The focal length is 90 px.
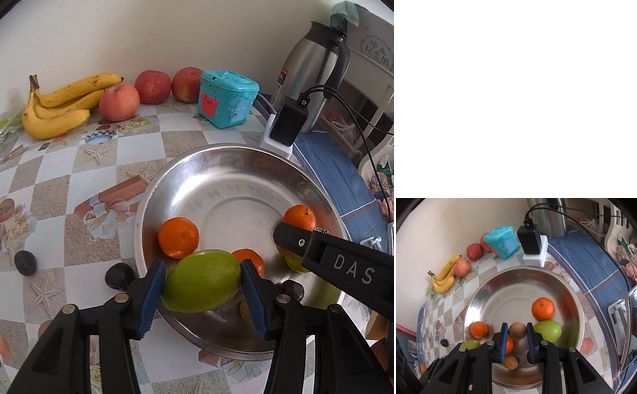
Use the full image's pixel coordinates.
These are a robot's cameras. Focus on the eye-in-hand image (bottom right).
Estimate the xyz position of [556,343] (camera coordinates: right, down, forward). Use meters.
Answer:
(0.067, 0.071, 0.133)

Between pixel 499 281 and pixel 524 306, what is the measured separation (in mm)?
82

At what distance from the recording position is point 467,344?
11.5cm

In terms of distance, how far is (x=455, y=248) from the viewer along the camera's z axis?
314 millimetres

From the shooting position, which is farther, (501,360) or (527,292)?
(527,292)

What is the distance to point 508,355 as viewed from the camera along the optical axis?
0.155 meters

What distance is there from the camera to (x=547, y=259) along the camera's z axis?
210mm

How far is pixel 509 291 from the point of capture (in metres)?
0.207

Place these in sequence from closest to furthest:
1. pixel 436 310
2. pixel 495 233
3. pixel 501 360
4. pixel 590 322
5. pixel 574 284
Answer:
pixel 501 360
pixel 590 322
pixel 574 284
pixel 495 233
pixel 436 310

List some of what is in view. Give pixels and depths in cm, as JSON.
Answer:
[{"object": "small brown round fruit", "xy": [517, 331], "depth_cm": 11.6}]

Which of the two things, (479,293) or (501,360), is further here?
(479,293)

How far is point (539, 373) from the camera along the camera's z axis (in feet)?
0.375

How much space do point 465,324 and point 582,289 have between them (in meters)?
0.261

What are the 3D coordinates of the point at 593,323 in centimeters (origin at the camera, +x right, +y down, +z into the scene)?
(14.0, 4.0, 12.1)

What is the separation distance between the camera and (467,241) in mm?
313

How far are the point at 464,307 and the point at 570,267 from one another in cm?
30.6

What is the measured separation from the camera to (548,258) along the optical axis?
0.689ft

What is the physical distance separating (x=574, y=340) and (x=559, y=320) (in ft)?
0.161
